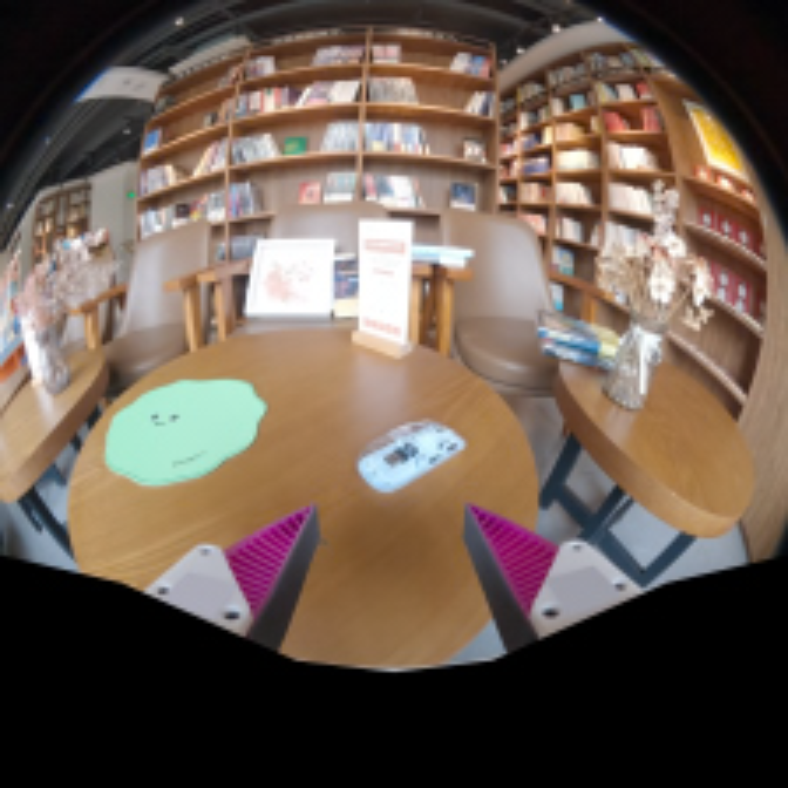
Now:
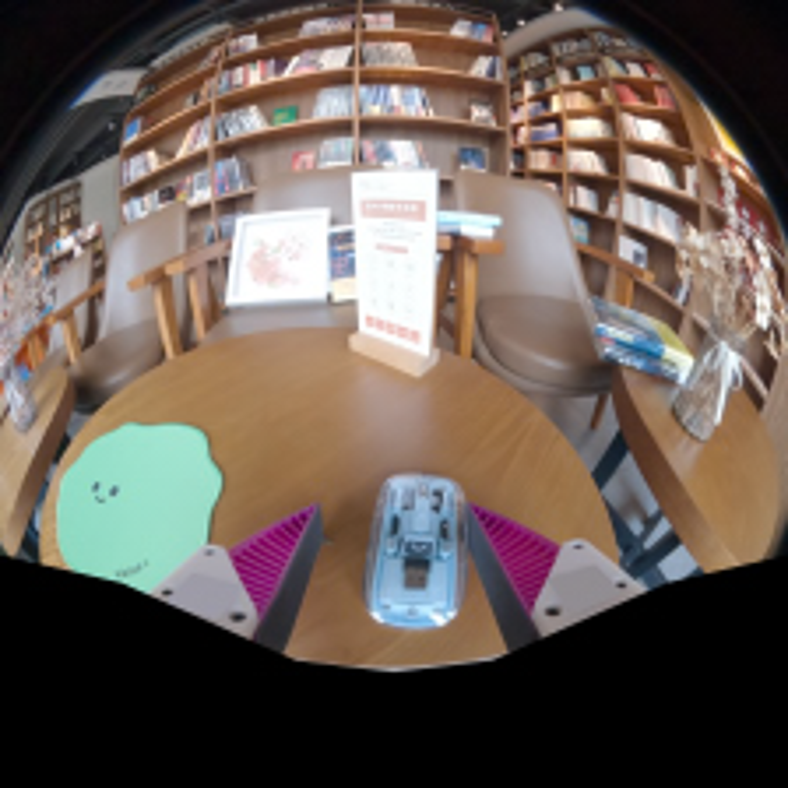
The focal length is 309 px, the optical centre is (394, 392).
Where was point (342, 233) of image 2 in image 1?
[345, 261]
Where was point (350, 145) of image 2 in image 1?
[353, 180]
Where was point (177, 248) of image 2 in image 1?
[201, 261]
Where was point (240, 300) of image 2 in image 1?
[257, 312]
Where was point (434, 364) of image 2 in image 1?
[410, 350]
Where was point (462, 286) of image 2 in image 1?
[440, 306]
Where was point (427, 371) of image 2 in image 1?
[405, 354]
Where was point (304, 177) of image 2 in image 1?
[314, 210]
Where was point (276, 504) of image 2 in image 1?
[303, 416]
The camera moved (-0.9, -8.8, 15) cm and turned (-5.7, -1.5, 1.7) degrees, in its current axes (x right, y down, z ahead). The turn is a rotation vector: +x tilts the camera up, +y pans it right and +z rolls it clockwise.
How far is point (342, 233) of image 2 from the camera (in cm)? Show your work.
In image 1: (345, 261)
Lens distortion: too large to triangulate
Estimated depth ~ 79.7 cm
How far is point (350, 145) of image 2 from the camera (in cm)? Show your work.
In image 1: (353, 180)
Lens distortion: too large to triangulate
Estimated depth ~ 128.4 cm
